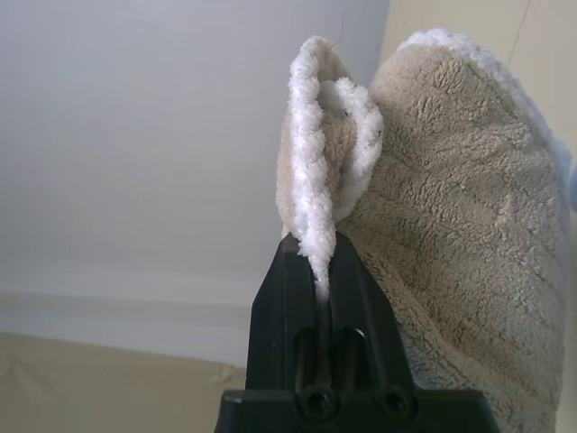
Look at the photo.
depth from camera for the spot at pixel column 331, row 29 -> around 24.4 inches
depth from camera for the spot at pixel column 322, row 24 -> around 24.3 inches
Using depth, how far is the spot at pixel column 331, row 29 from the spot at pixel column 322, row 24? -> around 0.7 inches
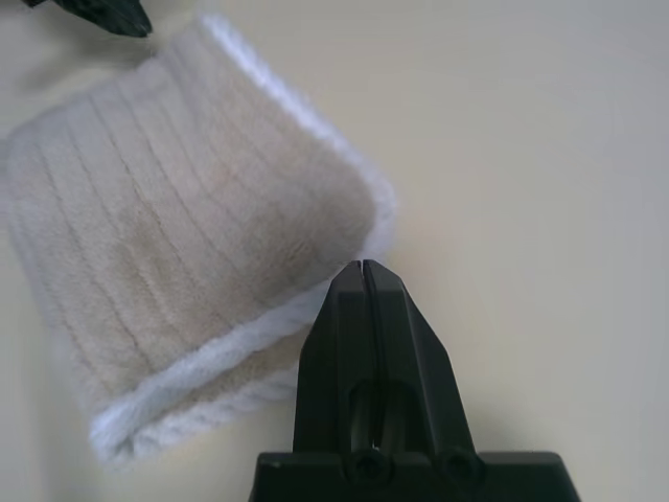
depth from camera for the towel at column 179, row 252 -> around 6.9 inches
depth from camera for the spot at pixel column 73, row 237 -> around 7.3 inches
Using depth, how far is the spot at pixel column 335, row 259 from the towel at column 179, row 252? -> around 2.6 inches
